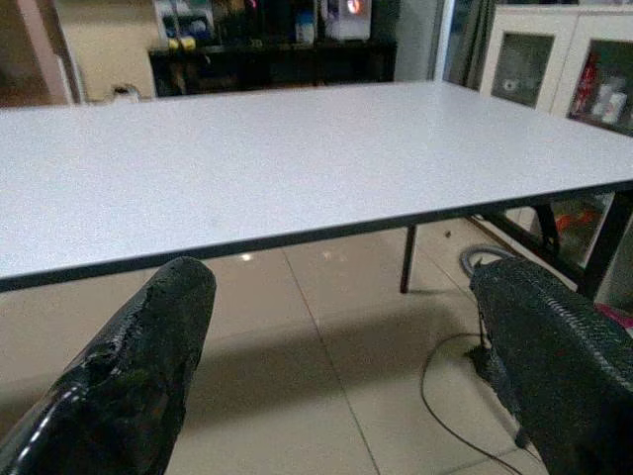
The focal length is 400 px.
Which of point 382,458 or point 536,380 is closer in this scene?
point 536,380

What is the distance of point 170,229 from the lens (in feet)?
1.326

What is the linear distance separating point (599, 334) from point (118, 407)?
7.6 cm

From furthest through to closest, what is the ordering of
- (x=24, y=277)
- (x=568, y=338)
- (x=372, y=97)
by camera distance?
(x=372, y=97) → (x=24, y=277) → (x=568, y=338)

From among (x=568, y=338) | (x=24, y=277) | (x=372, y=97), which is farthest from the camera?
(x=372, y=97)

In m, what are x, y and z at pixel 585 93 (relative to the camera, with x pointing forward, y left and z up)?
(1.138, -0.765, 0.396)

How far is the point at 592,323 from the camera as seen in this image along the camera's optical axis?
68 mm

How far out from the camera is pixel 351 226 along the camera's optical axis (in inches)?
16.44

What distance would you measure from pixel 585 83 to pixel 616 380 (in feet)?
4.469

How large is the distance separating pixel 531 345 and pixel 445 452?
3.281 feet

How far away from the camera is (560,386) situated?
0.069m

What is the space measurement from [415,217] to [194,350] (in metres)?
0.380

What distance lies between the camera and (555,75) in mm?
1189

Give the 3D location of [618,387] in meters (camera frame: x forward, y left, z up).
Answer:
(0.061, -0.046, -0.023)

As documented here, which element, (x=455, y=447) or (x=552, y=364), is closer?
(x=552, y=364)

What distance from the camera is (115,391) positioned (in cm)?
6.0

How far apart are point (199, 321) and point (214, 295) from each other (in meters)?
0.014

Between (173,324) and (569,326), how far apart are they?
0.071 meters

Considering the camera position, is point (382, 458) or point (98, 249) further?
point (382, 458)

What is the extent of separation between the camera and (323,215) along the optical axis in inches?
16.79

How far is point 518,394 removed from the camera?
82 mm

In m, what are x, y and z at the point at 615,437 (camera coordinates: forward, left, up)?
(0.062, -0.046, -0.031)

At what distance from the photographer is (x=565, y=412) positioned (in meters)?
0.068
